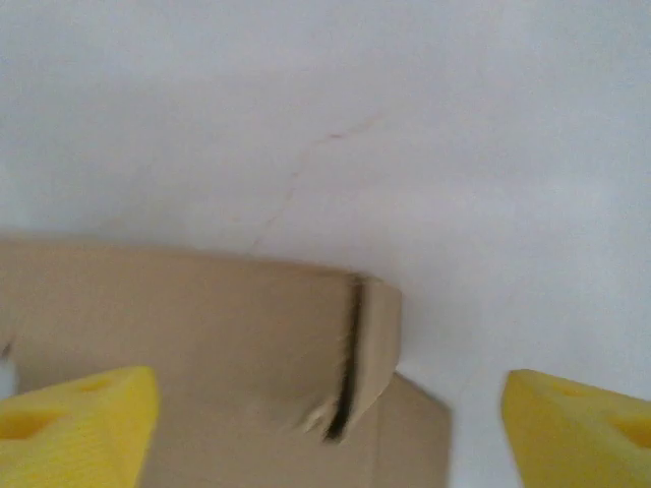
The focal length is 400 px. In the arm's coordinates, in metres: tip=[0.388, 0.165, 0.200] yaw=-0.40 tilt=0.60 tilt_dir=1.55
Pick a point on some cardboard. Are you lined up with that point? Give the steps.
Cardboard: at (272, 356)
Going straight down, the gripper lands at: (353, 361)
Gap right in the picture ≈ -0.026 m
Gap up in the picture ≈ 0.000 m
Picture right, in the arm's axes = (cos(yaw), sin(yaw)) = (cos(-0.40), sin(-0.40)) = (0.921, -0.389)
Picture up, in the arm's axes = (-sin(yaw), cos(yaw)) = (0.389, 0.921)
Move = gap right · picture right + gap up · picture up = -0.026 · (0.921, -0.389) + 0.000 · (0.389, 0.921) = (-0.024, 0.010) m
Goal = tip + move = (0.388, 0.165) + (-0.024, 0.010) = (0.364, 0.175) m
Length of the move = √((-0.024)² + 0.010²) = 0.026 m
Lined up (within 0.02 m)? 0.026 ≥ 0.02, so no
